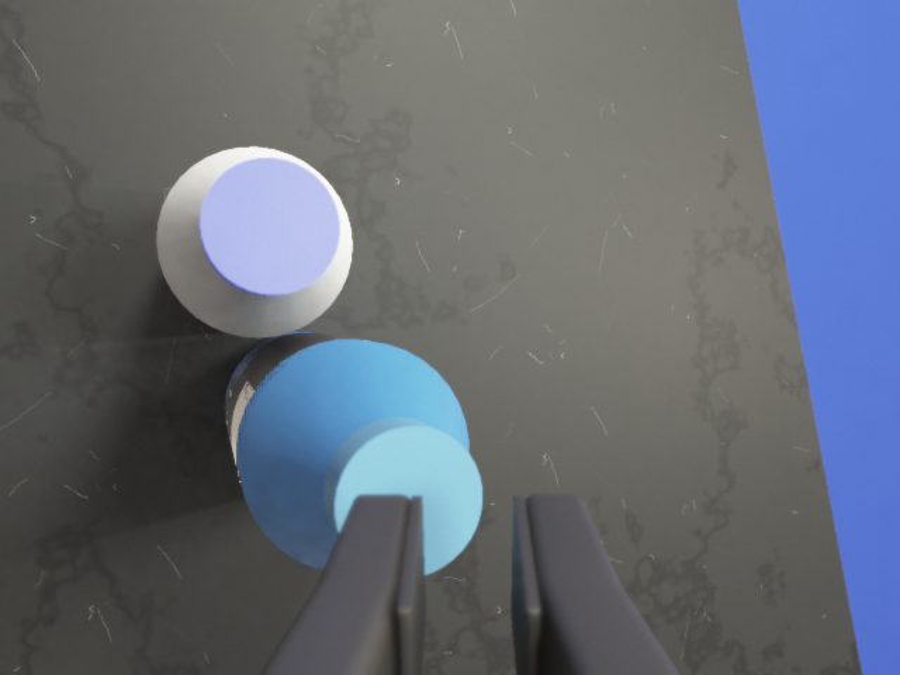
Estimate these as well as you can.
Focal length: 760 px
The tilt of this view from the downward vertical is 18 deg.
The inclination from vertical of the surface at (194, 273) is 25 deg.
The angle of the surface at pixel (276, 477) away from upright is 27 deg.
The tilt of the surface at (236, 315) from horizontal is 65 deg.
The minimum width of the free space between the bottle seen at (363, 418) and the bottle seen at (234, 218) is 0.5 cm.
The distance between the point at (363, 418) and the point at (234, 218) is 5.1 cm.
